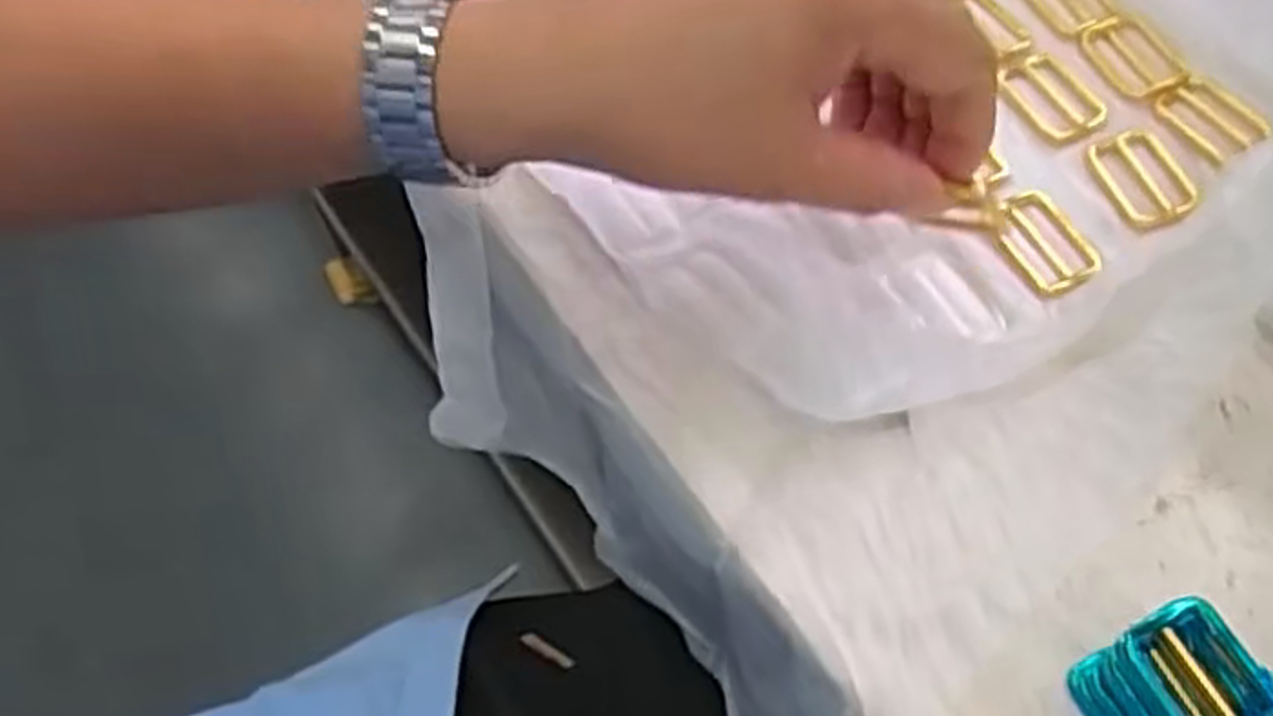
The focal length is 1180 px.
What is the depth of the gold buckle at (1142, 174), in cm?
44.6
